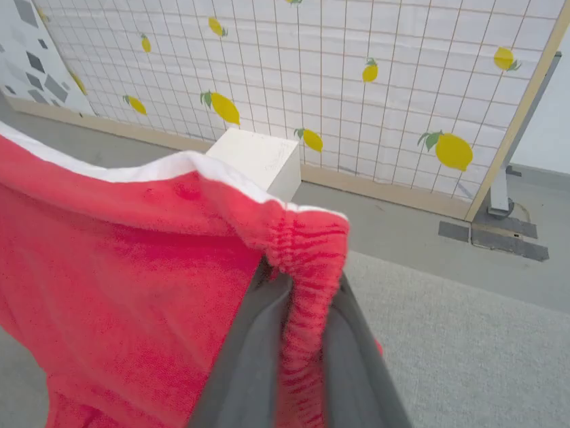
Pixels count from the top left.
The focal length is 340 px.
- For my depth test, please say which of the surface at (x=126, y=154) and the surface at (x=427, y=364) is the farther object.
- The surface at (x=126, y=154)
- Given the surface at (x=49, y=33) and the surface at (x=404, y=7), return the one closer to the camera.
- The surface at (x=404, y=7)
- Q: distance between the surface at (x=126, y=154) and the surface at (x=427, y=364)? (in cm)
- Approximately 107.4 centimeters
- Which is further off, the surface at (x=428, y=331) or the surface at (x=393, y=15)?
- The surface at (x=393, y=15)
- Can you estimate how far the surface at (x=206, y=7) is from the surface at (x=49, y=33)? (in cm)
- Approximately 56.6 centimeters
